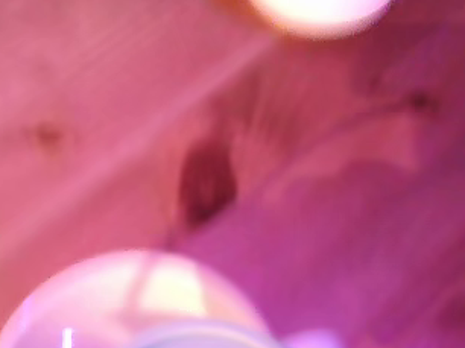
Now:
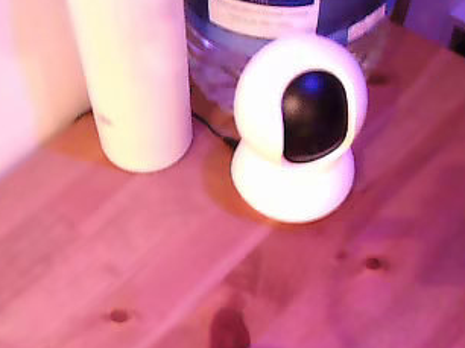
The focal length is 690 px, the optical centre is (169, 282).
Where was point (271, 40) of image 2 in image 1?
out of view
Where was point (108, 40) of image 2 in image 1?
out of view
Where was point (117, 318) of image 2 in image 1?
[45, 136]
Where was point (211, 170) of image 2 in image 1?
out of view
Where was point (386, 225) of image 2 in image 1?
[439, 52]
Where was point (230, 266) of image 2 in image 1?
[216, 83]
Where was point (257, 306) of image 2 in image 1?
[251, 143]
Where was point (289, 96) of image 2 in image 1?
out of view
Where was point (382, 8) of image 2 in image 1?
out of view
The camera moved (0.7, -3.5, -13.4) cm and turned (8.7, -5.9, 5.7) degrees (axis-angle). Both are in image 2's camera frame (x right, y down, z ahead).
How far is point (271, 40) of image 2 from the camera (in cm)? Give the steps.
Match in image 1: out of view, so can't triangulate
Depth by eye ≈ 42.6 cm
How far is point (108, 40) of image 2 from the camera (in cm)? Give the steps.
Match in image 1: out of view, so can't triangulate
Depth by eye ≈ 40.5 cm
